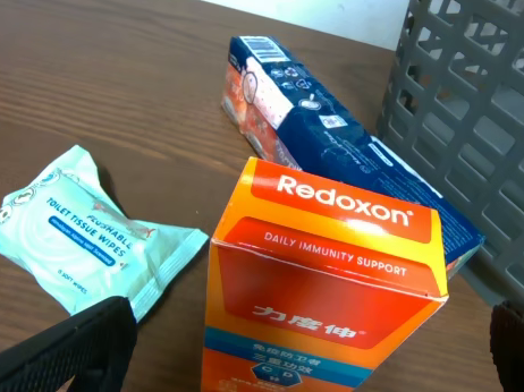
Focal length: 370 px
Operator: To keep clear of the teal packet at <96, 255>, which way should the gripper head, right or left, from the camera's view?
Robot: Right.
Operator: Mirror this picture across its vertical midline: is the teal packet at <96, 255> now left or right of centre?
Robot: Right.
